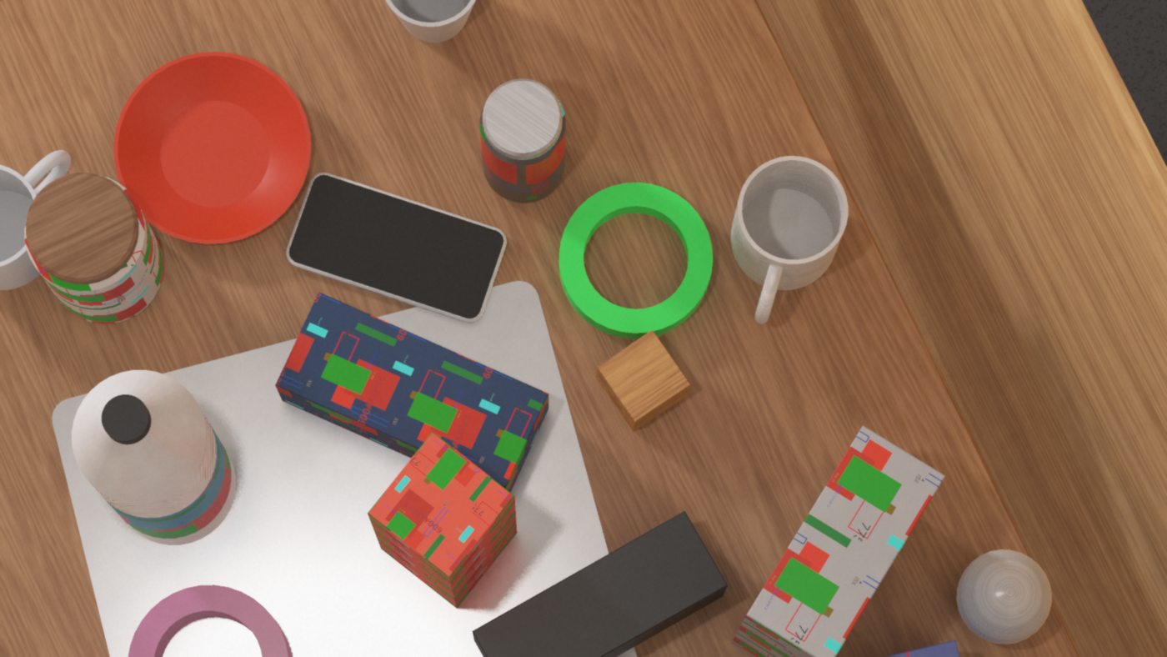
Prompt: How far back from the lens is the box seen at (444, 519)?
Response: 237 cm

Prompt: Check whether the distance from the camera to the plate seen at (212, 147) is below 600 cm. (Y/N)
Response: Y

Prompt: Looking at this photo, what's the depth of the point at (538, 153)?
Response: 247 cm

Prompt: Work out how far the point at (528, 644) is from the camera's viewpoint.
Response: 248 cm

Prompt: Camera-to-jar seen at (523, 141) range?
Response: 247 cm

